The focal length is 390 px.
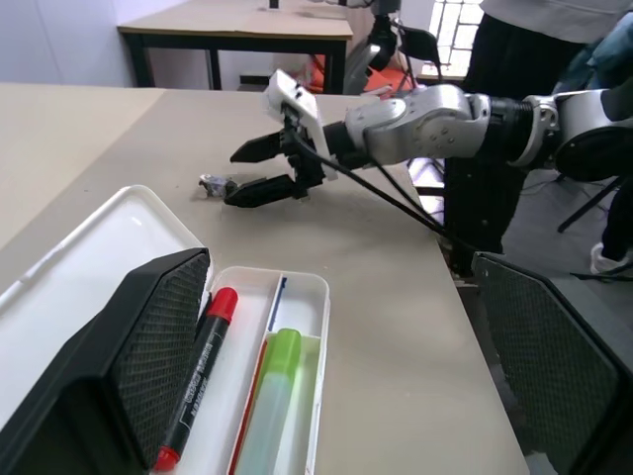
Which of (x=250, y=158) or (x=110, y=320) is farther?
(x=250, y=158)

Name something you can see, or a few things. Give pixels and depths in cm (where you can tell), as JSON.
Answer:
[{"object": "highlighter", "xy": [269, 391], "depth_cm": 22.2}, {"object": "red marker", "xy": [195, 371]}]

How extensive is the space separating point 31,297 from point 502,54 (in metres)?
1.009

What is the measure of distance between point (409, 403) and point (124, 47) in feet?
4.282

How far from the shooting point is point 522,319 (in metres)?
0.081

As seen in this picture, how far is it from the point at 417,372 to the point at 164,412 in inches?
8.03

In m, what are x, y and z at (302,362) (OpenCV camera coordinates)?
(-0.009, 0.078, 0.247)

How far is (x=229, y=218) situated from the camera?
39.2 cm

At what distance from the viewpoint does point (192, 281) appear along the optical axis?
0.091m

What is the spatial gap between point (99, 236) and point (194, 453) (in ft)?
0.423

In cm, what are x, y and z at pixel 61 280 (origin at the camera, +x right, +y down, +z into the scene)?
(-12.5, 2.1, 19.1)

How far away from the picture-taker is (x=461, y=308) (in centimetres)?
29.6

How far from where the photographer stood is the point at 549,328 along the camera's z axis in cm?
7.2

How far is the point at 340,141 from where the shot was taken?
14.42 inches

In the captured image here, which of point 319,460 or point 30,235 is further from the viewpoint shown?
point 30,235

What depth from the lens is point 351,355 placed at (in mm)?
256

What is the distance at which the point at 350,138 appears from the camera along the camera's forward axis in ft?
1.195

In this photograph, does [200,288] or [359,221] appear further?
[359,221]
